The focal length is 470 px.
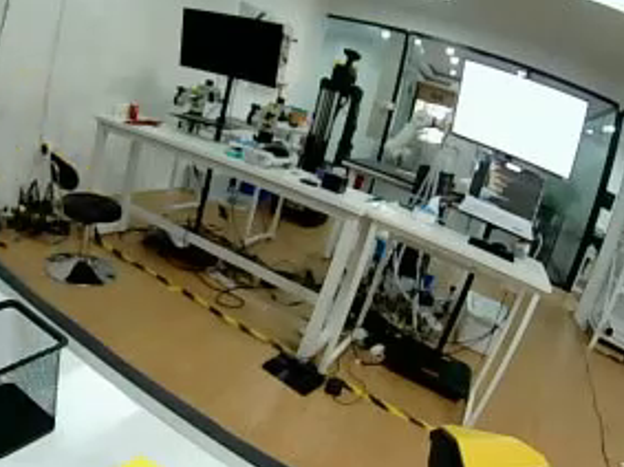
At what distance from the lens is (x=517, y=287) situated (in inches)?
63.47

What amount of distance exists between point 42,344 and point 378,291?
270.7 cm

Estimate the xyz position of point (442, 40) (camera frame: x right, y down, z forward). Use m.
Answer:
(1.822, -2.406, 5.526)

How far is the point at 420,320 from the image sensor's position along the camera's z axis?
2.77 meters

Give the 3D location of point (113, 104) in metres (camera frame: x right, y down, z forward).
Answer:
(-1.389, -0.947, 3.034)

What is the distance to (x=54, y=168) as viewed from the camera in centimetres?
183.0

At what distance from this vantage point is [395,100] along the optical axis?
18.995 feet

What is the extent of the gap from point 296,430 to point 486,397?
0.78 m

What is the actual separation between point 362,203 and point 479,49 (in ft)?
14.77

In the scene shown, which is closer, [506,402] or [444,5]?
[506,402]

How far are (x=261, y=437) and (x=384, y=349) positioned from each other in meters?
1.01

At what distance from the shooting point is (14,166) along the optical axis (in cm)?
240.6

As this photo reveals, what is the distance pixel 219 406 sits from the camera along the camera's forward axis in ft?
5.21

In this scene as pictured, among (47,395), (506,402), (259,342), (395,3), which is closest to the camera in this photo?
(47,395)

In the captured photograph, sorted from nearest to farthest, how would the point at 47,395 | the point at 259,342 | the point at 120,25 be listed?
the point at 47,395
the point at 259,342
the point at 120,25

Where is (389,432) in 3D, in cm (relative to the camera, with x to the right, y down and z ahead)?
(35.4, 78.6, 175.4)

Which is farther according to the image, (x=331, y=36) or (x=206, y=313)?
(x=331, y=36)

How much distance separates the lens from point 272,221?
384.9 centimetres

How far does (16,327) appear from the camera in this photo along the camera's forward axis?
0.33 metres

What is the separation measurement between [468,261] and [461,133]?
0.68 m

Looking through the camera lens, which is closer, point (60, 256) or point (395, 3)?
point (60, 256)

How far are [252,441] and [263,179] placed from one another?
1033 millimetres

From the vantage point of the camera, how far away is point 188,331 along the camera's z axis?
199.7cm
